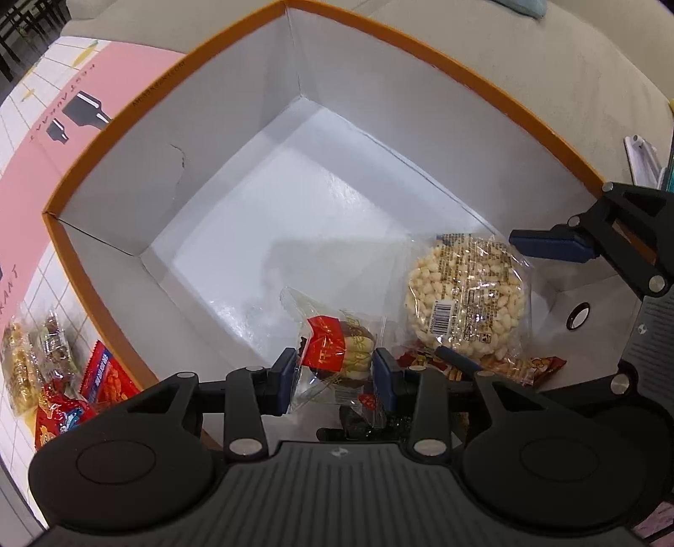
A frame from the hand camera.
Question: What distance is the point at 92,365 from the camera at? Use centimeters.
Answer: 20.6 centimeters

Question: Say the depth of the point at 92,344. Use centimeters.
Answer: 21.8 centimeters

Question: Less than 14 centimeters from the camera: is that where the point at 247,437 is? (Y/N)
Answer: Y

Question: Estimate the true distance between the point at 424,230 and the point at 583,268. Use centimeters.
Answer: 12.5 centimeters

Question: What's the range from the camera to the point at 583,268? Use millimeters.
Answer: 171 millimeters

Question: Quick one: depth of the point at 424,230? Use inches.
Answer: 9.1 inches

